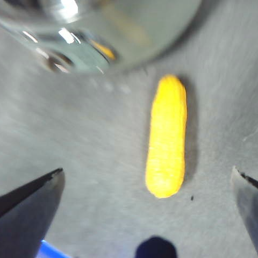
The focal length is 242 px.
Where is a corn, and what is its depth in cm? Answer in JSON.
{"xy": [166, 136], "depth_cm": 26.3}
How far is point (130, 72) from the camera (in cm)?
32.3
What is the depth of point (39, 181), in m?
0.109
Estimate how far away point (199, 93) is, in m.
0.293
